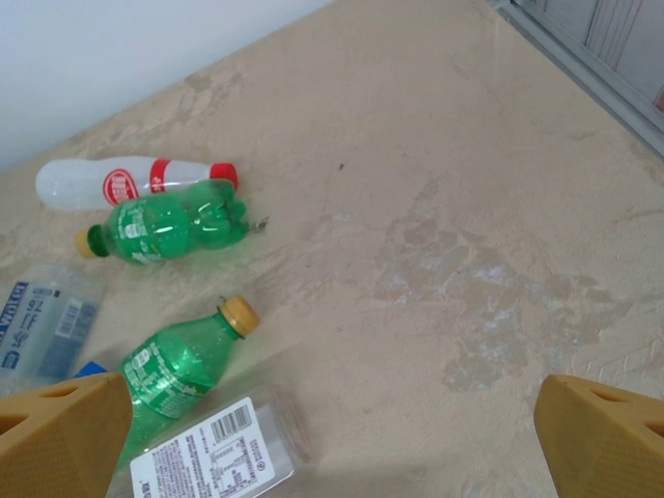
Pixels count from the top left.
(1) Hit the white bottle @ 70,184 from its right side, as seen in the image: would it move toward the picture's middle?
Options: no | yes
Solution: no
(2) Measuring distance in pixels from the image's bottom edge, which of the red cap @ 222,170 or the yellow cap @ 236,310 is farther?
Options: the yellow cap | the red cap
Solution: the red cap
(3) If I poke the green bottle @ 150,228 on its left side, will it slide toward the centre of the photo?
Options: yes | no
Solution: yes
